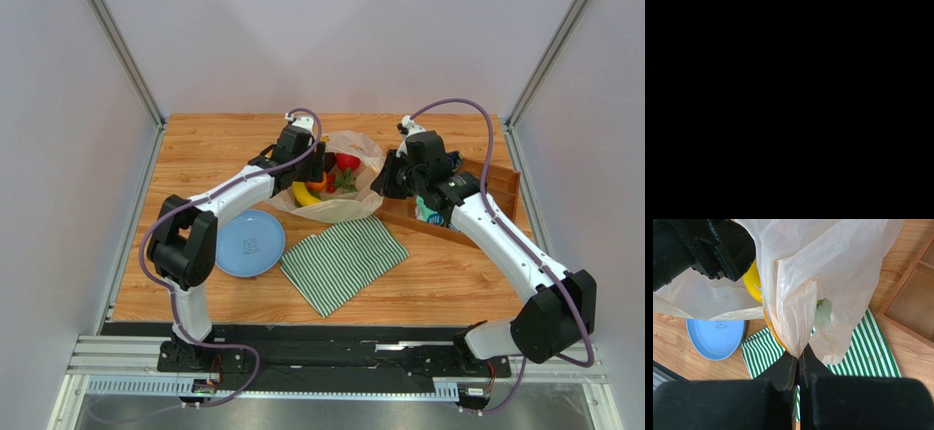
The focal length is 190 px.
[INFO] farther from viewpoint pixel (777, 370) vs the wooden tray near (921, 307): the wooden tray near (921, 307)
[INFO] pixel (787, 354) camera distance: 11 centimetres
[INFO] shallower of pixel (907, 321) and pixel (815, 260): pixel (815, 260)
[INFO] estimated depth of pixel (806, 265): 11 centimetres
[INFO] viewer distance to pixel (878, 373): 31 centimetres
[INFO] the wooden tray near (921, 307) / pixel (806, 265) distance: 25 centimetres
